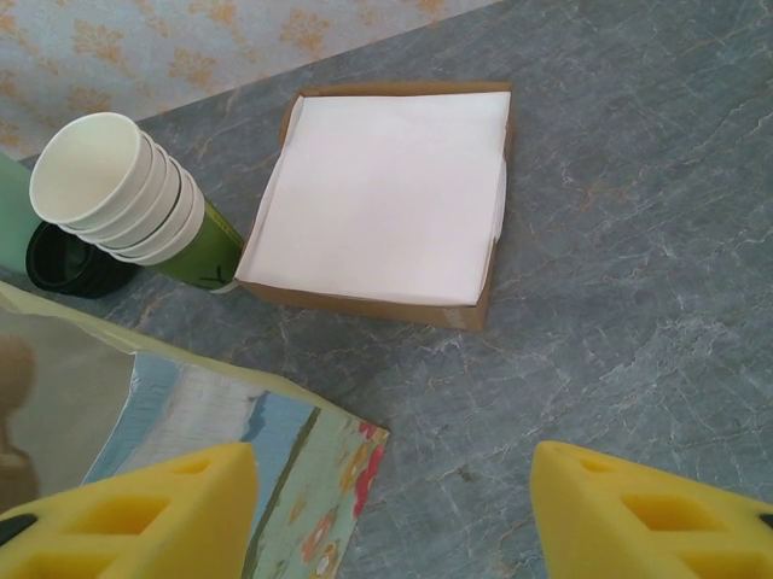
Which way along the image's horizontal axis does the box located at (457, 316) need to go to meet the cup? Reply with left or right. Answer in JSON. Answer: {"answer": "left"}
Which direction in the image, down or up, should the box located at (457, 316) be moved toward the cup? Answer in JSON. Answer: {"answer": "up"}
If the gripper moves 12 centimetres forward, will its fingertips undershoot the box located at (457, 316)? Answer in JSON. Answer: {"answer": true}
